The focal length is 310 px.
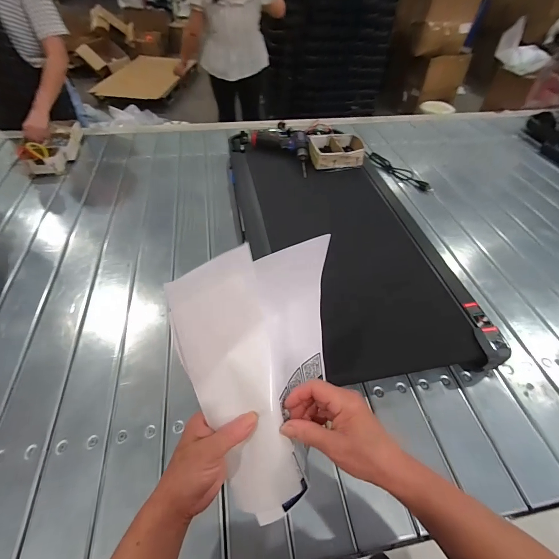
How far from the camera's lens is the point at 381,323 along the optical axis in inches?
27.59

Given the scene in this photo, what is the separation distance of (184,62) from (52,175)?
4.798 feet

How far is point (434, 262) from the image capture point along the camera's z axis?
81.6 cm

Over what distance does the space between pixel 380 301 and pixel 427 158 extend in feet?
3.270

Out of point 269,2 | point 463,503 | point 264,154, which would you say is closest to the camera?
point 463,503

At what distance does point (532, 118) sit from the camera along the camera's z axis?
5.218ft

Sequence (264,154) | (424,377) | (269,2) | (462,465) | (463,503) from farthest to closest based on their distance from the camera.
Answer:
(269,2) > (264,154) > (424,377) > (462,465) > (463,503)

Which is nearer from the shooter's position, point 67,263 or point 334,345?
point 334,345

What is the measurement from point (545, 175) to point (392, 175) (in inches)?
31.86

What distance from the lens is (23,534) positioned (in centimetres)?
47.8

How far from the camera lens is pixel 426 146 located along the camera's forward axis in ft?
4.724

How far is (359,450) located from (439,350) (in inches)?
18.02

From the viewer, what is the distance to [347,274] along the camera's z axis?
74.6cm

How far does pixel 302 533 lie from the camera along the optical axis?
49.3 centimetres

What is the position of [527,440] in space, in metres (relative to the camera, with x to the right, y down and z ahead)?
(0.484, 0.314, 0.607)

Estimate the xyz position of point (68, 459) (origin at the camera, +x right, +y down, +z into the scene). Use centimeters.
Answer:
(-37.0, 31.6, 54.6)

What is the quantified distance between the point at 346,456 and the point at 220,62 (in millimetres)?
2360

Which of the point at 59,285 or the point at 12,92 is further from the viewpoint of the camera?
the point at 12,92

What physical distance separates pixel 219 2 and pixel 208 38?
213 millimetres

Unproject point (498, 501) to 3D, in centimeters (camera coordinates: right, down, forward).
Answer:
(37.8, 38.2, 53.7)

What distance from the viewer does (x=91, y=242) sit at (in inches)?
36.40

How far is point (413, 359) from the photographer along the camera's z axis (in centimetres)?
67.0

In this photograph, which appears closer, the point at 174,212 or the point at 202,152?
the point at 174,212
